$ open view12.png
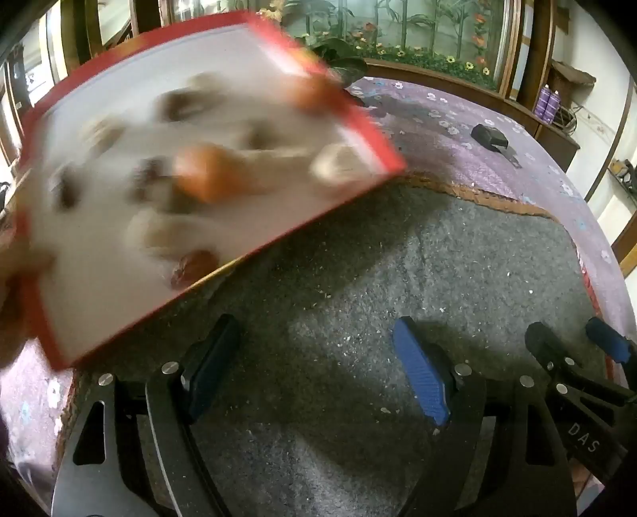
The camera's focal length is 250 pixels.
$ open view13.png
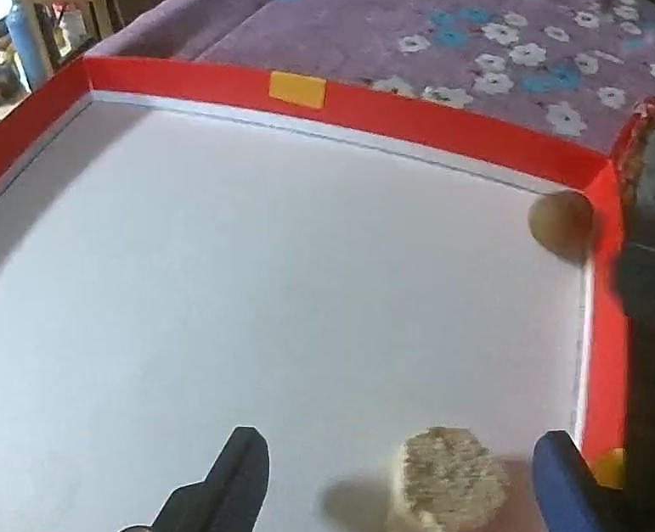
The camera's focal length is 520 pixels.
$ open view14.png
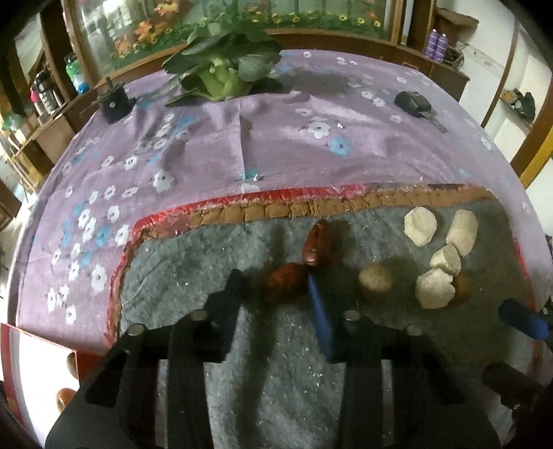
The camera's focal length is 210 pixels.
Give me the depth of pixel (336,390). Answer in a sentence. The depth of pixel (336,390) is 3.6 inches.
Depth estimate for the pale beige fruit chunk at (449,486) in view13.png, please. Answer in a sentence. The camera depth at the pale beige fruit chunk at (449,486) in view13.png is 4.5 inches.
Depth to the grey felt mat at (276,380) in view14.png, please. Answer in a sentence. The camera sees the grey felt mat at (276,380) in view14.png at a depth of 3.8 inches.
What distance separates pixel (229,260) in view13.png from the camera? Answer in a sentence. The camera is separated from pixel (229,260) in view13.png by 7.1 inches.
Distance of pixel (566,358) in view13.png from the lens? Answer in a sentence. The depth of pixel (566,358) in view13.png is 6.1 inches.
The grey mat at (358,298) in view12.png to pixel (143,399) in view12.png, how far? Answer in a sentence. The real-world distance between the grey mat at (358,298) in view12.png and pixel (143,399) in view12.png is approximately 4.4 inches.
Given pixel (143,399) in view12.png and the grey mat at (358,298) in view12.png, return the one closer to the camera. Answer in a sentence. In the depth comparison of pixel (143,399) in view12.png and the grey mat at (358,298) in view12.png, the closer one is pixel (143,399) in view12.png.
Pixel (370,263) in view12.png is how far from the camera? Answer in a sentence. Along the camera's viewing axis, pixel (370,263) in view12.png is 5.7 inches out.
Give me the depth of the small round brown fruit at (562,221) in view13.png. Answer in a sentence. The image puts the small round brown fruit at (562,221) in view13.png at a depth of 7.1 inches.
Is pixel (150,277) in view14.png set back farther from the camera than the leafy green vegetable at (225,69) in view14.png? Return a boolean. false
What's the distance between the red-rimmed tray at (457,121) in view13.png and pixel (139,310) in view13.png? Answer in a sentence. Going straight from the red-rimmed tray at (457,121) in view13.png to pixel (139,310) in view13.png covers 5.5 inches.
